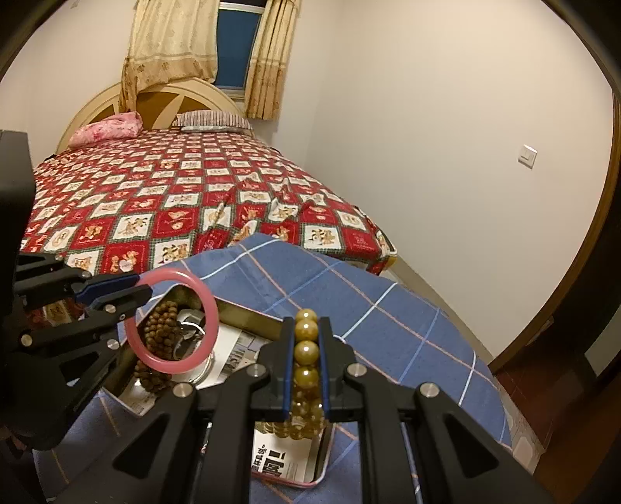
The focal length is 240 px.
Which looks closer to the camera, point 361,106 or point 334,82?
point 361,106

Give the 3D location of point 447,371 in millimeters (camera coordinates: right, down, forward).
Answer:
(196, 144, 255)

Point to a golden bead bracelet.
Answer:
(306, 351)

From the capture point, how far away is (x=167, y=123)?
1.53 metres

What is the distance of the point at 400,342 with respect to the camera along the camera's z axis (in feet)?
0.95

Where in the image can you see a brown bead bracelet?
[159,330]

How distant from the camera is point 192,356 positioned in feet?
0.47

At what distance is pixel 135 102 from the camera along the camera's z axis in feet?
4.11

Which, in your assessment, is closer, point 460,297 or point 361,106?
point 460,297

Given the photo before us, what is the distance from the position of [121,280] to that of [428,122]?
155.3cm

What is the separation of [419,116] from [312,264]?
138.1 centimetres

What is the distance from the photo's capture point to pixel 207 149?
1014 mm

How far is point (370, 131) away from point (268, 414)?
1851 millimetres

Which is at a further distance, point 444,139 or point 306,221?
point 444,139

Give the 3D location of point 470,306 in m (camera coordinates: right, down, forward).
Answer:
(0.923, 0.232, 1.052)

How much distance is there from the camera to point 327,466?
0.513 feet

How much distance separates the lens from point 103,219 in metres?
0.36

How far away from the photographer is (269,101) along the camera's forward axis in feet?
5.81

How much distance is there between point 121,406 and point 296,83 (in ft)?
8.27
